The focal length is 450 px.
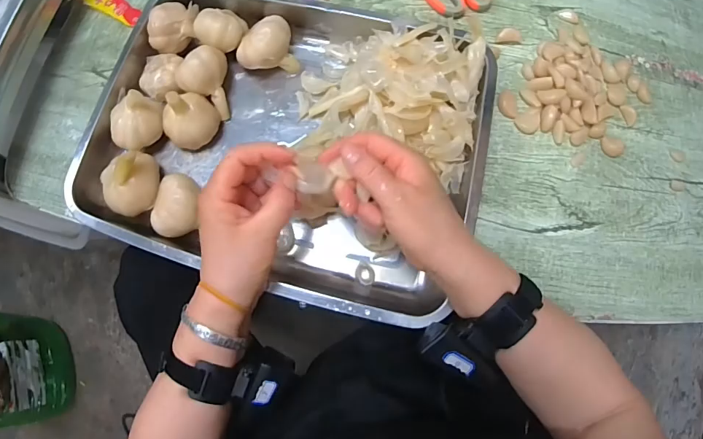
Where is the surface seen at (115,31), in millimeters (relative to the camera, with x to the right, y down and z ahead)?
(-300, -224, 472)

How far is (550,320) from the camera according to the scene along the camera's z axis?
1.041 ft

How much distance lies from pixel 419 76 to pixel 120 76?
1.033 ft

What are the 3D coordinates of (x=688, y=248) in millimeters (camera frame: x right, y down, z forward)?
(395, 56, 421)

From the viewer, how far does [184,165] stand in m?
0.437

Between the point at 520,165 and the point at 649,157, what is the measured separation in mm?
175

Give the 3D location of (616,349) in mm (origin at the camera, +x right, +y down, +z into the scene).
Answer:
(622, 341, 910)

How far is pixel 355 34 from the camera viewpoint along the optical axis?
1.481 feet

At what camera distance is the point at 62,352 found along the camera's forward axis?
2.780ft

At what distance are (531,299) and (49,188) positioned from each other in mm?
499

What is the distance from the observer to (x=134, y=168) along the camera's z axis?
1.243 feet

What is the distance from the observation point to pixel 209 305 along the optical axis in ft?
1.059

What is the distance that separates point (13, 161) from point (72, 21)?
0.206m

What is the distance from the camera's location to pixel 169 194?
0.388m

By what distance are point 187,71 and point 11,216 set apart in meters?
0.655

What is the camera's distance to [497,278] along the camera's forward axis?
0.320 metres

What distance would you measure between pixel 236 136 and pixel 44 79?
29.1 cm

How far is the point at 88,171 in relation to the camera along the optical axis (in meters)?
0.397
